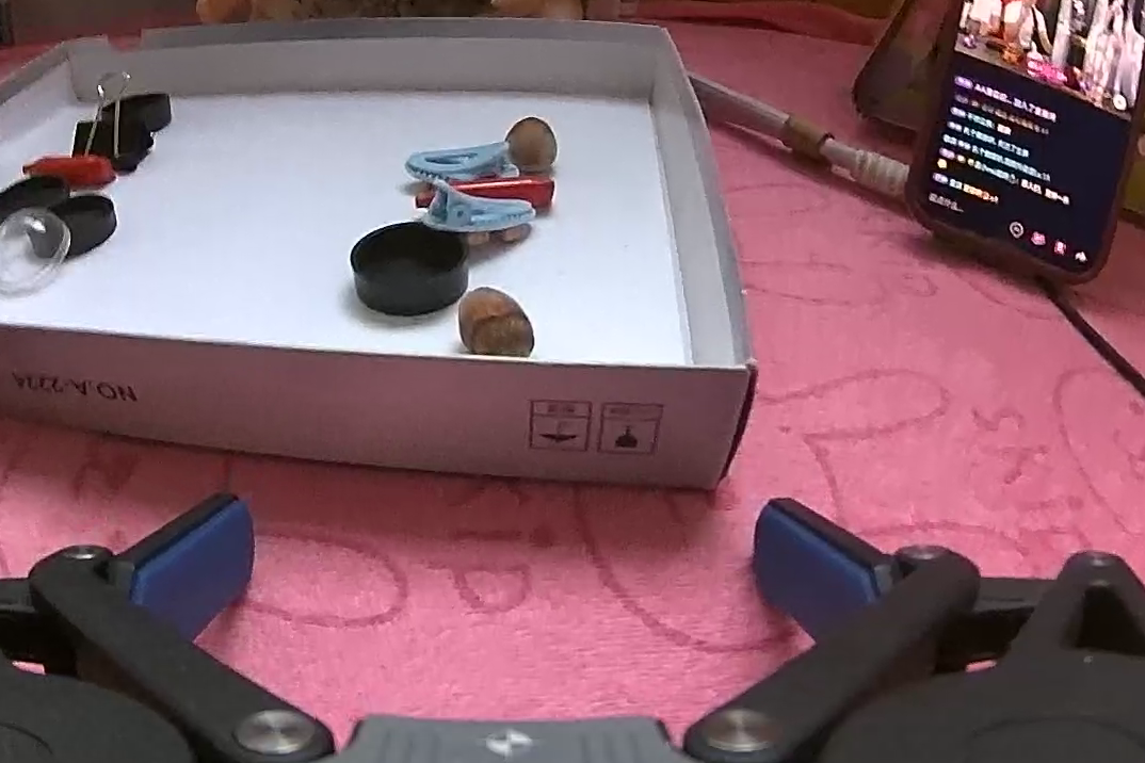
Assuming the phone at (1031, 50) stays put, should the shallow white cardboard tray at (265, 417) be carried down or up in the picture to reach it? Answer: up
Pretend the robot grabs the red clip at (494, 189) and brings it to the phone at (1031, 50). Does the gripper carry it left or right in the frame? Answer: right
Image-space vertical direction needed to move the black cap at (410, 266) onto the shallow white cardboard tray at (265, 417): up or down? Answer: down
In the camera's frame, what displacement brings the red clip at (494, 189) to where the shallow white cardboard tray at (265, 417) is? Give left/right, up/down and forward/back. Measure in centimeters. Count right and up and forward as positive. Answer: -4.8, -6.3, -9.3
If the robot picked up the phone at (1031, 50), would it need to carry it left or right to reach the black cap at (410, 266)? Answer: left
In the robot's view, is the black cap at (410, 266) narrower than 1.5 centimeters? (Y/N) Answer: N
